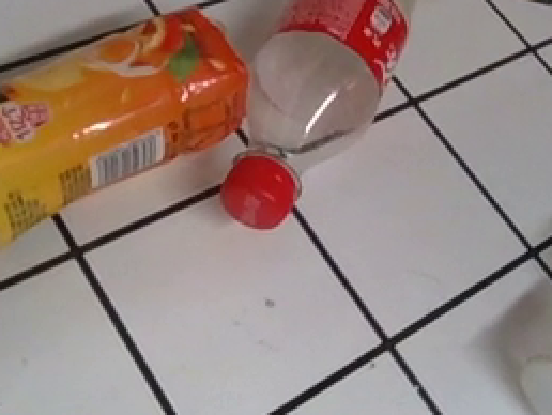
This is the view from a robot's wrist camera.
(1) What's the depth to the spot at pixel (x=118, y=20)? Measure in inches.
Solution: 17 in.
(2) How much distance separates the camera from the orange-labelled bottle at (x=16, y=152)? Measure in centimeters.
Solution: 31 cm.
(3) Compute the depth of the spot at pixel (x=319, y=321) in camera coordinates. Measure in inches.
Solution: 15 in.
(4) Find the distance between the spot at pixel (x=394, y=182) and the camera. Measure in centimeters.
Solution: 42 cm.
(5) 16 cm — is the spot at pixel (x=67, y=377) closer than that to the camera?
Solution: No.
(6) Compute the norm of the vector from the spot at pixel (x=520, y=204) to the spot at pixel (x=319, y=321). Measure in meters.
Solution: 0.14 m.
